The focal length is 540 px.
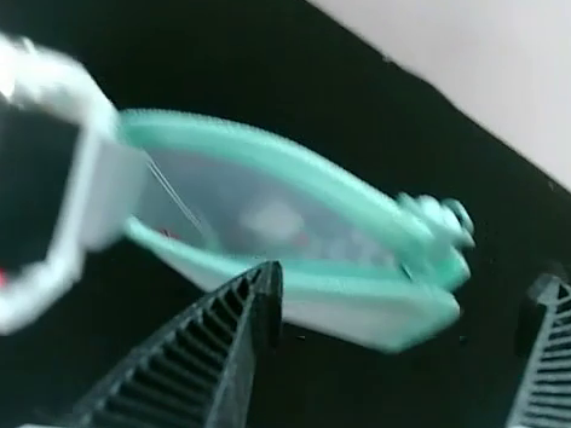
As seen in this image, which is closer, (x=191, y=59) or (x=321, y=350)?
(x=321, y=350)

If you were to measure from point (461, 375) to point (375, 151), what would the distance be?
190mm

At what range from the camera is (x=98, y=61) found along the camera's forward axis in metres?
0.48

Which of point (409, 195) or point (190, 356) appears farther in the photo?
point (409, 195)

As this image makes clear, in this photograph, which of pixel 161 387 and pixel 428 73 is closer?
pixel 161 387

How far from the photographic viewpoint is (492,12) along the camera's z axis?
49.5 cm

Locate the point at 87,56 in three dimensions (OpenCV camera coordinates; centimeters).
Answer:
(-17.3, -13.8, 48.8)

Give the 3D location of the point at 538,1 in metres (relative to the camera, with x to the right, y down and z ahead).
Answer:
(0.221, -0.185, 0.461)

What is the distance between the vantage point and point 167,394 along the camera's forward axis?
3.66 inches

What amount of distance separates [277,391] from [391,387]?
7.2cm

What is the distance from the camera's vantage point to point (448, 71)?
52.9 cm

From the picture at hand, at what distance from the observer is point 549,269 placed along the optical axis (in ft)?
1.32

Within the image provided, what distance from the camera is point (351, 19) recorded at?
1.890ft

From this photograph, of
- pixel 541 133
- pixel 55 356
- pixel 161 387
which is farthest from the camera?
pixel 541 133

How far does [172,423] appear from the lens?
87 mm

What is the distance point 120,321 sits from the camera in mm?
359

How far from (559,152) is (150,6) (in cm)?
40.7

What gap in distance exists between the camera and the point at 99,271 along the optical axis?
37.5cm

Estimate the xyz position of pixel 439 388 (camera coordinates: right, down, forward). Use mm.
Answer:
(99, 112, 348)

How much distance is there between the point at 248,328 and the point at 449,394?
0.27 m

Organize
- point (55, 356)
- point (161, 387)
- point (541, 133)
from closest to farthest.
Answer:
1. point (161, 387)
2. point (55, 356)
3. point (541, 133)

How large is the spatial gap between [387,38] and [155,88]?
24.8cm
